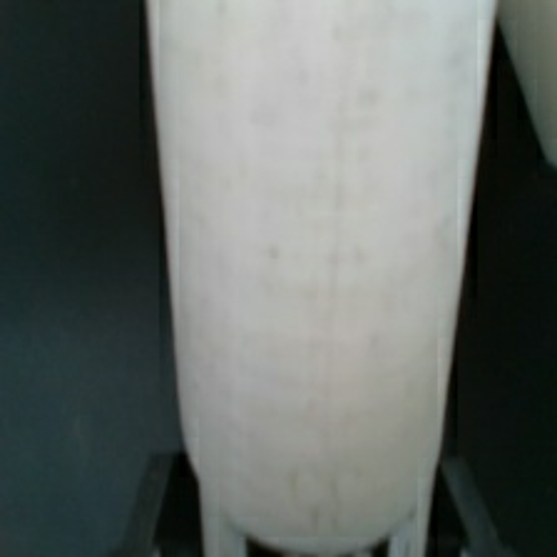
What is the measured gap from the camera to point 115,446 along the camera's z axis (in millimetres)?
92

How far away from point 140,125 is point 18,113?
2.2 centimetres

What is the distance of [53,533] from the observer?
97mm

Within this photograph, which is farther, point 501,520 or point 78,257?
point 501,520

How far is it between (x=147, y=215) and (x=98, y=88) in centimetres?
1.6

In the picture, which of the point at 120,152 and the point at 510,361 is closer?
the point at 120,152

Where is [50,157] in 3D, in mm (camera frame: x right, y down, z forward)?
(-45, -13, 76)

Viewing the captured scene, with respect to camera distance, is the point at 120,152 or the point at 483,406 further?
the point at 483,406

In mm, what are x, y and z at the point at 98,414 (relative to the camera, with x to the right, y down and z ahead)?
(-42, 18, 90)

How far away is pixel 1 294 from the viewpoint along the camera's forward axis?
0.081m

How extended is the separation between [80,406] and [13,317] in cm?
1.7

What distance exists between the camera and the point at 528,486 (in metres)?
0.107

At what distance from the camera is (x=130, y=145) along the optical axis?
0.077 meters

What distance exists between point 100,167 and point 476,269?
0.082 meters

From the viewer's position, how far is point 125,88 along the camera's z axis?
7.4 cm

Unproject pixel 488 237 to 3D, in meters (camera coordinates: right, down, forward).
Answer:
(0.046, -0.005, 0.089)

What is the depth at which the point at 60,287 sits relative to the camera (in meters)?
0.082

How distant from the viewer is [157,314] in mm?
86

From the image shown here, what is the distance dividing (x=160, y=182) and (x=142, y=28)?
1.6 centimetres

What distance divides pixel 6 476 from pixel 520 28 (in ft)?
0.395

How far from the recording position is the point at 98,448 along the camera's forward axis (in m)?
0.092
